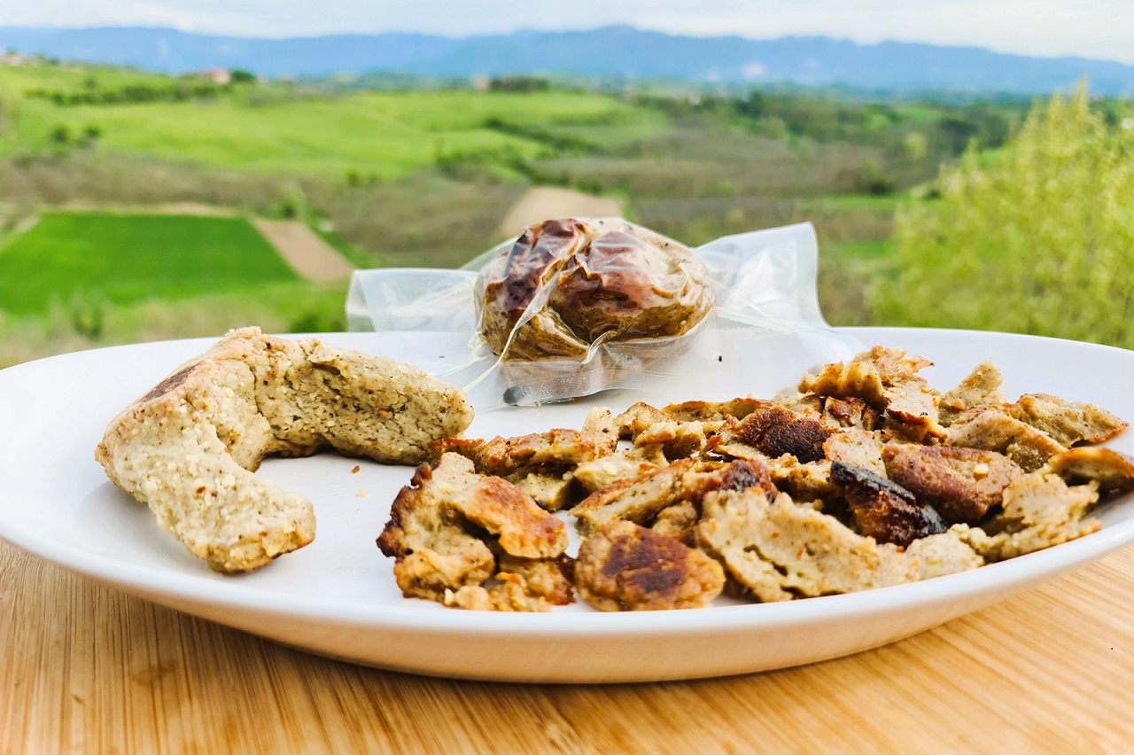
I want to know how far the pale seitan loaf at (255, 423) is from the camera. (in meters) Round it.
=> It's roughly 0.39 m from the lens.
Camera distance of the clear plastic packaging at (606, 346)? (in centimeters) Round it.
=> 49 cm.
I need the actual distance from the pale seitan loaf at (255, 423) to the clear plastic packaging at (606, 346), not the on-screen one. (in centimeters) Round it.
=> Close to 15 cm.
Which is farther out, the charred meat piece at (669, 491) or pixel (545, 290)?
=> Pixel (545, 290), it's more distant.
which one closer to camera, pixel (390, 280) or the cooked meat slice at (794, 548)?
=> The cooked meat slice at (794, 548) is in front.
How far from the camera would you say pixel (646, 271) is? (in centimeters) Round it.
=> Somewhere near 49 cm.
